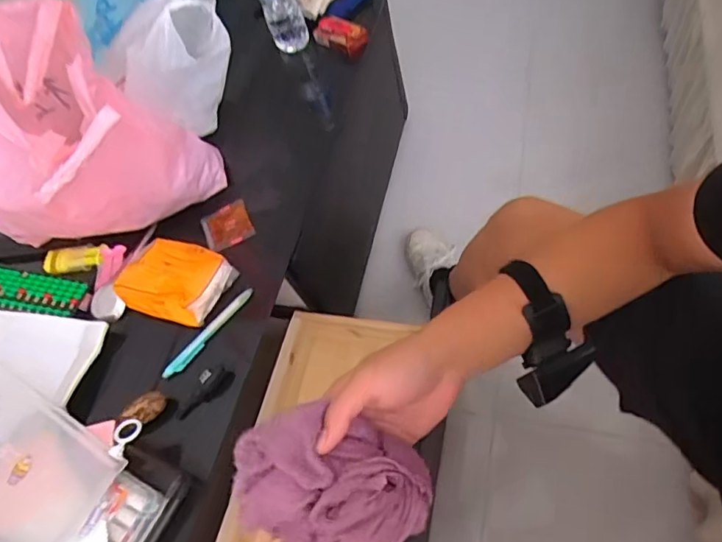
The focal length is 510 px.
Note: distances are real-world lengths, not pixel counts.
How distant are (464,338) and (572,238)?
14.2cm

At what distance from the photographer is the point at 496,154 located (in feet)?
3.528

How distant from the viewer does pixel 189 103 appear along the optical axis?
763mm

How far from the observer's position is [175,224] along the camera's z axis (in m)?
0.800

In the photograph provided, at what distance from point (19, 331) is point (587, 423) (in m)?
1.021

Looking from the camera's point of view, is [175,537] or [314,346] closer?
[175,537]

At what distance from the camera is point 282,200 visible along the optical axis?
98.8 centimetres

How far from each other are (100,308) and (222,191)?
0.225m

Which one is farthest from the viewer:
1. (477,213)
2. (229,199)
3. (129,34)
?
(477,213)

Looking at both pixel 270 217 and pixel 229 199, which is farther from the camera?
pixel 270 217

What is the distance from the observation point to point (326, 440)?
1.212 feet

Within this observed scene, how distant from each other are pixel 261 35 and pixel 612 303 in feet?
2.962

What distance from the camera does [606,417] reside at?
1.010 m

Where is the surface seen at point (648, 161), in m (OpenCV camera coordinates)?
(0.627, -0.238, 1.015)

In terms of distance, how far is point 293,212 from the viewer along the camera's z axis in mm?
1002

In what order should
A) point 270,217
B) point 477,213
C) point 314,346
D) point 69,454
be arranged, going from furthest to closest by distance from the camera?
point 477,213 → point 270,217 → point 314,346 → point 69,454

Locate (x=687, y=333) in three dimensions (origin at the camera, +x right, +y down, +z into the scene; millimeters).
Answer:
(355, 68, 518)

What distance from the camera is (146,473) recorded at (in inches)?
23.93

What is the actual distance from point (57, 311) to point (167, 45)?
377mm

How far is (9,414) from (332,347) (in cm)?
43.1

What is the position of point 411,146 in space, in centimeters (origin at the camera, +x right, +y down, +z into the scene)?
(11.0, -26.6, 105.6)

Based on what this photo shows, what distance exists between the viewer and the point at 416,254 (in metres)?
1.021
